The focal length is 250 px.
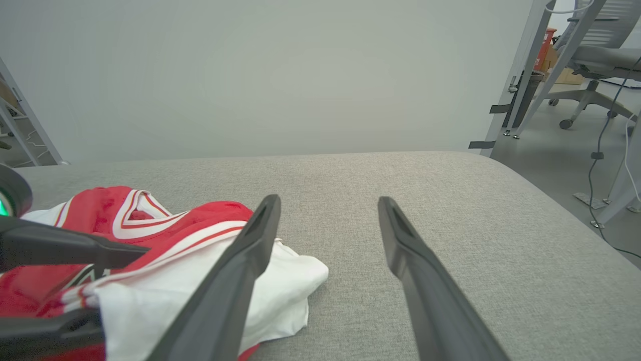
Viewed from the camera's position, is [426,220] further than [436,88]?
No

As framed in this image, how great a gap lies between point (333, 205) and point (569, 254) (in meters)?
0.241

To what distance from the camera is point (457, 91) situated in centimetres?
55.4

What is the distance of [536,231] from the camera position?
26.0cm

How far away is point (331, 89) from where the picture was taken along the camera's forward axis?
55.6cm

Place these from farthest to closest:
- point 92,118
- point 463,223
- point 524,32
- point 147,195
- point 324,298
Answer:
point 92,118 > point 524,32 > point 147,195 > point 463,223 > point 324,298

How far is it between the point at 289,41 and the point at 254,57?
0.274 ft

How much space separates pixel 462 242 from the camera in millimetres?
244

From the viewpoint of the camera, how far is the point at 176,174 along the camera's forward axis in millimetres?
364

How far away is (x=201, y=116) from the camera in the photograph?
595 mm

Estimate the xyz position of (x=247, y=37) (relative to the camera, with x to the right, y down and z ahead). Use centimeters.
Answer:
(-14.9, -29.4, 50.1)

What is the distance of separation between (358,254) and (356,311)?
5.4cm

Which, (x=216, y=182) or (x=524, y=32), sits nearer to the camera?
(x=216, y=182)

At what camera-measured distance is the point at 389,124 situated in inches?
23.59

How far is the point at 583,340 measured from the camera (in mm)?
164

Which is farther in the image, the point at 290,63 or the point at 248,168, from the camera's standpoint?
the point at 290,63

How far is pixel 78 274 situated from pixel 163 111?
50.4 centimetres

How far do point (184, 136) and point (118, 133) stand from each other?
17.5 cm

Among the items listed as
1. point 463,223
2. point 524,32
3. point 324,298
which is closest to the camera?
point 324,298

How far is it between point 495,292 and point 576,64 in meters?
1.926

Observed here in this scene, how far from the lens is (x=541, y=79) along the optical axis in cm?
142.6

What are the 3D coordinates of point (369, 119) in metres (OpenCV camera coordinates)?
(0.120, -0.146, 0.594)

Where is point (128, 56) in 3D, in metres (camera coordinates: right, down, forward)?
(-0.420, -0.272, 0.522)
